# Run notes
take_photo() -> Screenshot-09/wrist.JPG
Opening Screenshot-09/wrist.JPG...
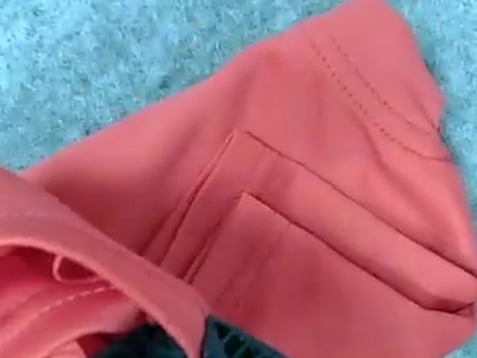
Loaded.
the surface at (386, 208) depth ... 0.22 m
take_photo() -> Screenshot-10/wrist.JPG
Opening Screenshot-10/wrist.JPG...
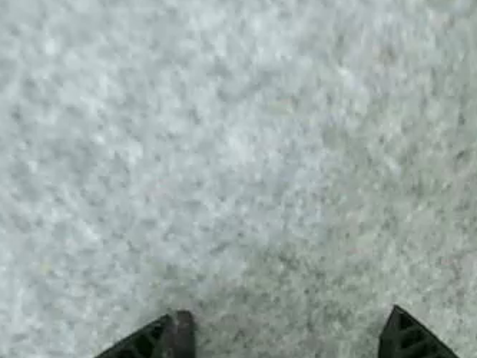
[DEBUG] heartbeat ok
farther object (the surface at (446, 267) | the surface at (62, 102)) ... The surface at (446, 267)
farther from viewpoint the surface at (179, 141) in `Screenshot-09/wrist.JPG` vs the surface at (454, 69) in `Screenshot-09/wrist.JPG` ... The surface at (454, 69) in `Screenshot-09/wrist.JPG`
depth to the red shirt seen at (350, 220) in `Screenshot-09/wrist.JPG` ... 0.21 m
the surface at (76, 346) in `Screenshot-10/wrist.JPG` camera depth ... 0.12 m
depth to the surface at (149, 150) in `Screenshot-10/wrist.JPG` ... 0.12 m
